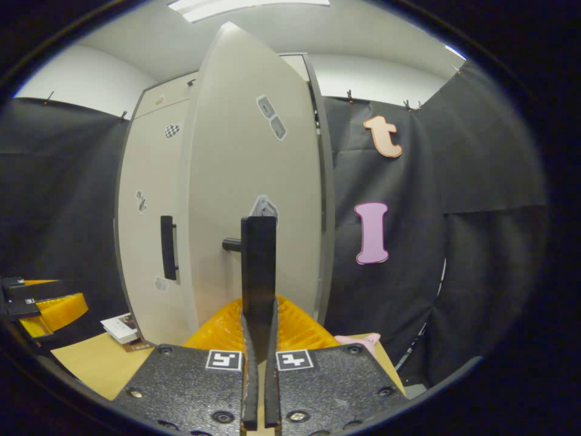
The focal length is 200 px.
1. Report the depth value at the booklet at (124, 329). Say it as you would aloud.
Forty-three centimetres.
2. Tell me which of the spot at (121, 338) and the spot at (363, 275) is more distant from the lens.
The spot at (363, 275).
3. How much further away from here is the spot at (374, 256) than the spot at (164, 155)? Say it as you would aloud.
Forty-nine centimetres.
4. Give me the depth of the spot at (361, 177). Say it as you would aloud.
Eighty-eight centimetres.
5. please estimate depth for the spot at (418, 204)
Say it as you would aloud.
Eighty-four centimetres.
